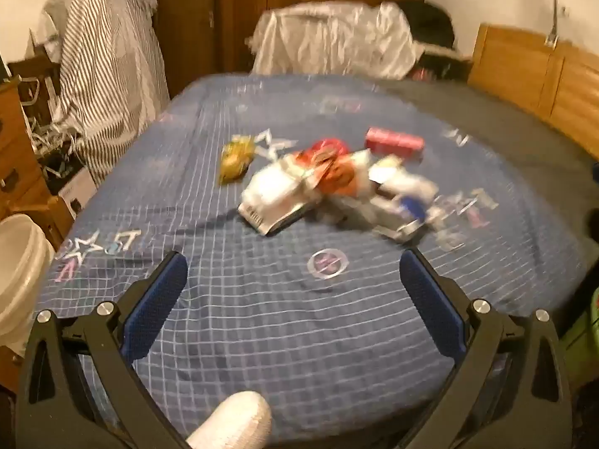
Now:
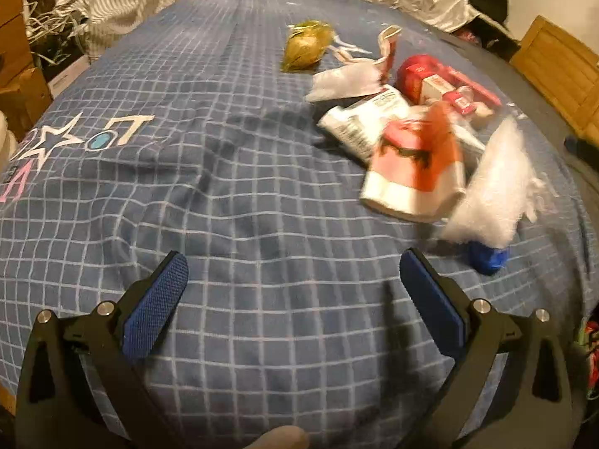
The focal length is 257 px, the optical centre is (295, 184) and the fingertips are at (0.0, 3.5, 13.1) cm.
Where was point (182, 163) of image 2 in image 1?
[154, 257]
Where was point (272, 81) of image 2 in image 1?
[210, 197]
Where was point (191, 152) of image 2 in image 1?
[158, 251]
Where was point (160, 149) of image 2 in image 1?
[144, 250]
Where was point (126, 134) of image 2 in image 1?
[127, 243]
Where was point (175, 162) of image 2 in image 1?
[151, 256]
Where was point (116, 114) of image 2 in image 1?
[120, 231]
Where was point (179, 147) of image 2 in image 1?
[154, 249]
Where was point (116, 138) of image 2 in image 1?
[122, 246]
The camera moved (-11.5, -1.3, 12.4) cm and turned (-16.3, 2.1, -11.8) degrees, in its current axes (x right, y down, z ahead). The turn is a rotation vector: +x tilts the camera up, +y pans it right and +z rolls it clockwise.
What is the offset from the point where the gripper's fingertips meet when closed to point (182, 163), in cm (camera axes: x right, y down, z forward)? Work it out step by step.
Match in image 1: (154, 257)
Lens distortion: too large to triangulate
Depth by eye ≈ 15.2 cm
Right of the camera ≈ -7.1 cm
Down from the camera ≈ -1.3 cm
Offset = (right, down, depth) - fingertips = (-7.1, -1.3, 15.2) - (0.0, 3.5, 13.1) = (-7.1, -4.8, 2.1) cm
Would closing now pinch that exact spot? no
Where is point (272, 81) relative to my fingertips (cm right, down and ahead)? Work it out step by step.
Match in image 1: (210, 197)
Lens distortion: small
Without the rotation = (210, 197) rotated by (16.3, -2.1, 11.8) degrees = (203, 103)
Parallax in x = 203 - 272 = -69 px
Pixels from centre = 203 - 295 = -92 px
Depth = (focal length · move right - pixels from centre · move ahead) / parallax = (257 · (-11.5) - (-92) · 12.4) / (-69) = (-2955.5 - (-1140.8)) / (-69) = -1814.7 / (-69) = 26.3 cm
Right of the camera ≈ -2.5 cm
Down from the camera ≈ -11.3 cm
Offset = (right, down, depth) - fingertips = (-2.5, -11.3, 26.3) - (0.0, 3.5, 13.1) = (-2.5, -14.8, 13.2) cm
Would closing now pinch that exact spot? no
